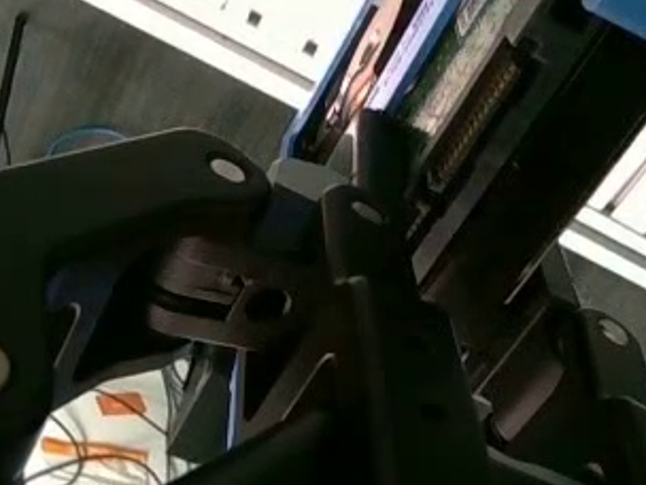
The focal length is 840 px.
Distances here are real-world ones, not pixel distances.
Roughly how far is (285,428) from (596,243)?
1.824ft

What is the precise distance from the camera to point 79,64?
1.450 meters

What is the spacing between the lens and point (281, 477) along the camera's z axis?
0.079 meters

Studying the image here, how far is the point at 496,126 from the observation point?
12.4cm

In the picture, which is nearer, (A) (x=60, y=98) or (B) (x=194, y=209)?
(B) (x=194, y=209)

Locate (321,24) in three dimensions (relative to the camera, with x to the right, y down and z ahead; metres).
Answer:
(0.000, -0.138, 0.539)

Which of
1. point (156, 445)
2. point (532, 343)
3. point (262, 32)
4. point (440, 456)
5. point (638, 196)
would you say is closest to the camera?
point (440, 456)

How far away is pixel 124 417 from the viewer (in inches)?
65.85

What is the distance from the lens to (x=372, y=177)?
0.436ft

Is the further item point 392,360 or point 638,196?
point 638,196

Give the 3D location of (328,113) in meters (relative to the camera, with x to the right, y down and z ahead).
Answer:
(0.002, -0.035, 0.228)

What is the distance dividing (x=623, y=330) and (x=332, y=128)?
0.111 meters

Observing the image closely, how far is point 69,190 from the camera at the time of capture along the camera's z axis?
0.097 m

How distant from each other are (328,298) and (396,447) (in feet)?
0.095

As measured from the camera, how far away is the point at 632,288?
1600 mm

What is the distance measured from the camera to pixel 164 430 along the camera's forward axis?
167.6cm

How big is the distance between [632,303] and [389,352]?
5.394 ft

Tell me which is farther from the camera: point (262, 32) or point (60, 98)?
point (60, 98)

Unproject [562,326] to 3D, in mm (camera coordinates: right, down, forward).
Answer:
(36, 13, 124)

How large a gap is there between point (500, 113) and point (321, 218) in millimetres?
31

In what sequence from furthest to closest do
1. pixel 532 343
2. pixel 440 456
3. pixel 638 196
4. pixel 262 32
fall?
pixel 638 196 → pixel 262 32 → pixel 532 343 → pixel 440 456

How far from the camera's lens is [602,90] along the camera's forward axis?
11.6 centimetres
